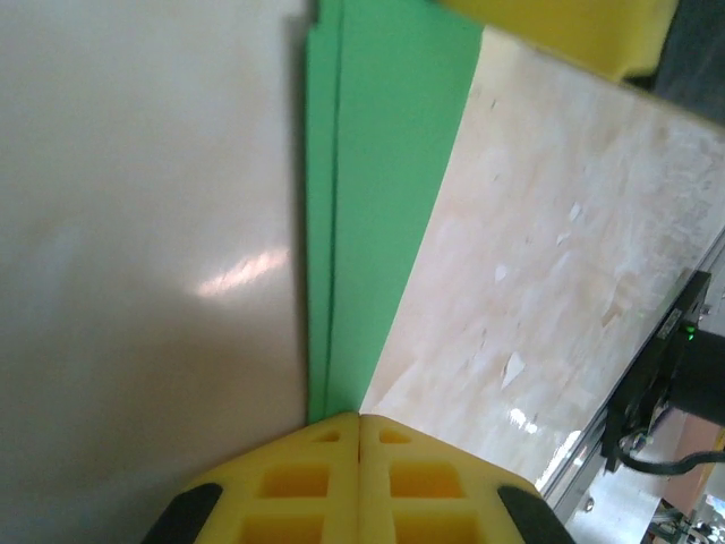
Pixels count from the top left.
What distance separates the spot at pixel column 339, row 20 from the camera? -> 6.5 cm
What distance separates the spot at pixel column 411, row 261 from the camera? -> 9.3 cm
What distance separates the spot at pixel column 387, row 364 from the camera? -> 9.8 cm
